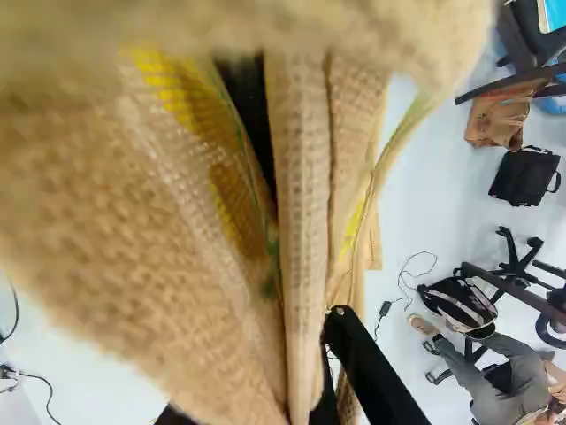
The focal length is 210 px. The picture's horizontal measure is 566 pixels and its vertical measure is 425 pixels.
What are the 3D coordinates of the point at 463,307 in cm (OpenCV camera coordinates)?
(116.5, 58.6, 141.7)

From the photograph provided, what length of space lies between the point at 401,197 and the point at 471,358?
1521 mm

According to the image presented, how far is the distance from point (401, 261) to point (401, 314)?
0.472 m

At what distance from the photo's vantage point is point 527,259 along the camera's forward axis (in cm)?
155.7

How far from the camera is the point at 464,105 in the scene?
1.245m

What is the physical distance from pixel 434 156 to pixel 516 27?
0.659 metres

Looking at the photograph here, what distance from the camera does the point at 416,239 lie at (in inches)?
58.28

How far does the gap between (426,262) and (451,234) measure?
26.4 cm

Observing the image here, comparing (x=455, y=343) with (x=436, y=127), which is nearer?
(x=436, y=127)

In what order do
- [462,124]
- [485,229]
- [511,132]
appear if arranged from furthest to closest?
[485,229] → [462,124] → [511,132]

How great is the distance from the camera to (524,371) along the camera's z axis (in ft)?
3.671

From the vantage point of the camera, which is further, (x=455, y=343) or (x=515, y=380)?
(x=455, y=343)

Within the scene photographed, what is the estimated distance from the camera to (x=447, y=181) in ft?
4.532

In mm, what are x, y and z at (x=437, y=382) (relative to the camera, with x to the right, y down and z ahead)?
(1336, 1486, 1907)

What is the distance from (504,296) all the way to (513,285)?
0.494m

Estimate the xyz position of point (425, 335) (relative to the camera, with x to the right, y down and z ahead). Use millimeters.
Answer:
(1050, 893, 1646)

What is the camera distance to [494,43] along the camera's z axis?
1.153 meters

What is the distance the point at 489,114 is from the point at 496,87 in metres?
0.200

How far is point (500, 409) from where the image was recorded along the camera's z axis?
1089 mm

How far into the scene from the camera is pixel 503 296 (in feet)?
5.388

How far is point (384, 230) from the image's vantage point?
1.413 m

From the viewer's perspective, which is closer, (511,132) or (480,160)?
(511,132)

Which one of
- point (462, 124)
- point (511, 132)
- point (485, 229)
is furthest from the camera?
point (485, 229)
